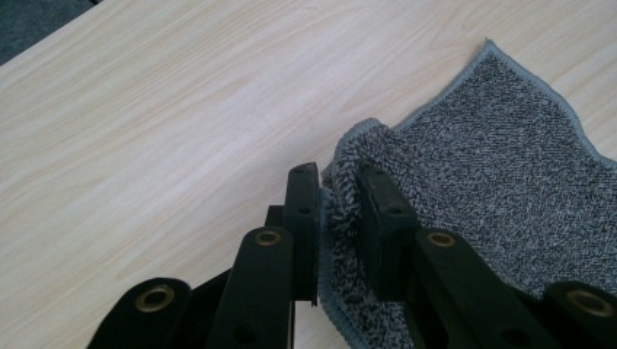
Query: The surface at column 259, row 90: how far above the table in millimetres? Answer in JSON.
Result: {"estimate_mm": 0}
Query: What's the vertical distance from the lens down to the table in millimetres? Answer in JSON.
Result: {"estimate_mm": 199}
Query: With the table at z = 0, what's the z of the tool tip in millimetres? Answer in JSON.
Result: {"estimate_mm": 85}
